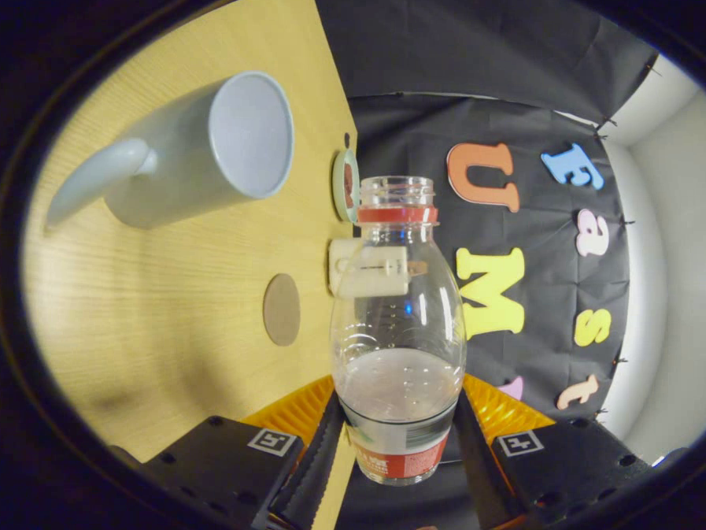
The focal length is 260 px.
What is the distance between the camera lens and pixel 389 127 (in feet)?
2.937

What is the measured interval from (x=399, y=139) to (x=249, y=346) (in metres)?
0.931

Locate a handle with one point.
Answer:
(95,177)

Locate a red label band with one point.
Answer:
(402, 464)

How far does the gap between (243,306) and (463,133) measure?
3.452 feet

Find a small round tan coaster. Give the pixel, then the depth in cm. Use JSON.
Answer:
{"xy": [282, 309], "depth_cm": 35.7}

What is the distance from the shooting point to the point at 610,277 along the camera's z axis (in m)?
0.757

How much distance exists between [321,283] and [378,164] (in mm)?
595

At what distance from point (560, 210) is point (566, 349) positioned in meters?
0.696

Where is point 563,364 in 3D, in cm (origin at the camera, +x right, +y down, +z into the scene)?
(88.6, 49.3, 75.1)

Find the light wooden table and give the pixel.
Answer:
(147, 313)

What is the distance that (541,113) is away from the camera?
819 millimetres

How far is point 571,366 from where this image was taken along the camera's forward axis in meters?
0.744

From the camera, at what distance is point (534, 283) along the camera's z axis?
795mm

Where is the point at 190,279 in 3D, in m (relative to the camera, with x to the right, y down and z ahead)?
(-0.151, 0.013, 0.203)

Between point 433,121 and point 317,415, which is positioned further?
point 433,121

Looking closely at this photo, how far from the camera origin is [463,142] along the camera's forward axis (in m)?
0.855

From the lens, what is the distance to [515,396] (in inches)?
29.80

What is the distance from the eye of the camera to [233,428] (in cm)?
7.1

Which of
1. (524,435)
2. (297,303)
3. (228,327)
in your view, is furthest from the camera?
(297,303)

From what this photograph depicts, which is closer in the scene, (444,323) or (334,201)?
(444,323)
